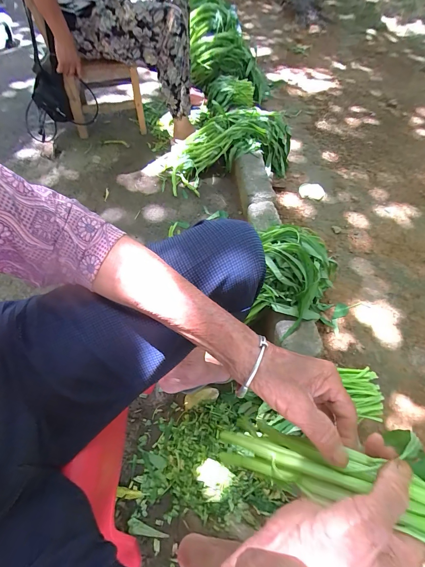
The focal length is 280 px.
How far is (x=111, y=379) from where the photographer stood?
33.5 centimetres

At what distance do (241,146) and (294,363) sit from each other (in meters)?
0.973

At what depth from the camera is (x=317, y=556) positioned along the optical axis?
0.568 feet

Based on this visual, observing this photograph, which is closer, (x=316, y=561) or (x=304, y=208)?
(x=316, y=561)

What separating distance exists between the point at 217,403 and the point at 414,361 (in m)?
0.511

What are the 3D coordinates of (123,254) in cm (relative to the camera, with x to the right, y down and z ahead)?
(-8.9, -2.9, 28.3)

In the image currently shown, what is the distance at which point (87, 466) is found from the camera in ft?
1.207

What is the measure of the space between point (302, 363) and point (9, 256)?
0.291m

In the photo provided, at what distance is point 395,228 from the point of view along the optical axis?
101.5cm

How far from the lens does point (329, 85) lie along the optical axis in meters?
1.655

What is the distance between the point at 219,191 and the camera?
3.606 ft

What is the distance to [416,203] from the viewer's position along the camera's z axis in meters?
1.114

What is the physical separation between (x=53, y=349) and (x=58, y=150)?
3.829 ft

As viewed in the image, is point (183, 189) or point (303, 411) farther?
point (183, 189)

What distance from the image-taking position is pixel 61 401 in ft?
1.043

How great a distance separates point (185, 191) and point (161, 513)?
0.978m

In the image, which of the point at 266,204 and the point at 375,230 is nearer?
the point at 266,204

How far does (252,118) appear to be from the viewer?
3.367 feet

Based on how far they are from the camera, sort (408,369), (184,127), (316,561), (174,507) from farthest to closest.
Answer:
(184,127)
(408,369)
(174,507)
(316,561)

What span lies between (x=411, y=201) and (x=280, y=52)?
1.461 meters

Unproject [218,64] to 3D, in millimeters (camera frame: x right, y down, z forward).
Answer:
(28, -990, 1284)

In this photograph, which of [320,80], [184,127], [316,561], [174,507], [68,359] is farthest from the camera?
[320,80]

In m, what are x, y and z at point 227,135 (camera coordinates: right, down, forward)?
(0.058, -0.557, 1.070)
